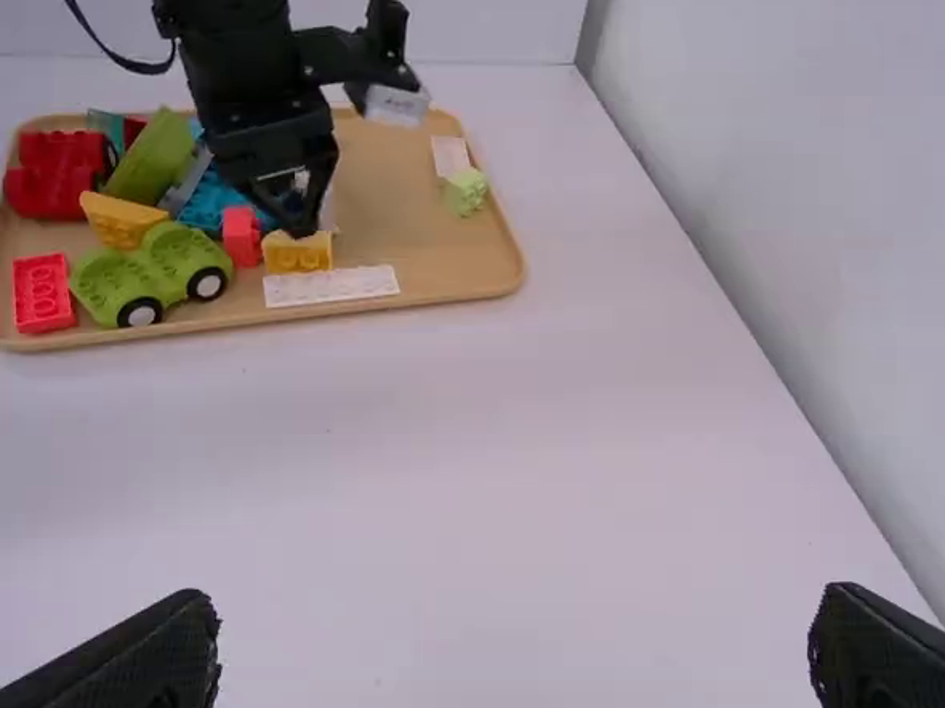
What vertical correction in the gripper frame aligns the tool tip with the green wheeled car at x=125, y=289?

You'd move 44 millimetres down.

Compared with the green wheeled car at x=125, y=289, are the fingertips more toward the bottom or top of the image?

The fingertips are closer to the bottom edge than the green wheeled car at x=125, y=289.

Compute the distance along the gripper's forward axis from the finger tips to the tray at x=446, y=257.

Close to 441 millimetres.

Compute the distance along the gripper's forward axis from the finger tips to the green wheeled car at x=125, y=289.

Close to 324 millimetres.

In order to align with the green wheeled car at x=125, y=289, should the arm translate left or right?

Left, judging by the image.

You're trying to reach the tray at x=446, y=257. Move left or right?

Left.

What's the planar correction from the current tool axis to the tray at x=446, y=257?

You'd move 59 millimetres left and 53 millimetres down.

